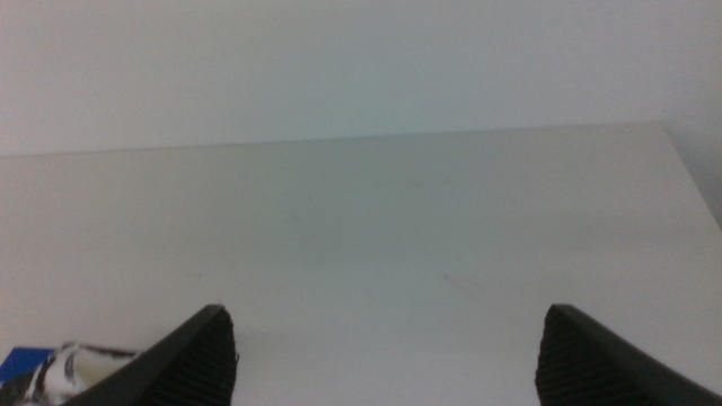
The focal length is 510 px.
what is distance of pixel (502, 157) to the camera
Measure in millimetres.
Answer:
About 561 millimetres.
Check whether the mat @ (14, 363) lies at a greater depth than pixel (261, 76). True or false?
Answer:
False.
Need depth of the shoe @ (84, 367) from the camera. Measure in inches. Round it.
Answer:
About 15 inches.
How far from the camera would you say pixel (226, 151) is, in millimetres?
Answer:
About 643 millimetres.
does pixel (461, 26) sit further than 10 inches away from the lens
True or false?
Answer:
True.
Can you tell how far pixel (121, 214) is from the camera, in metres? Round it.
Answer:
About 0.57 metres.
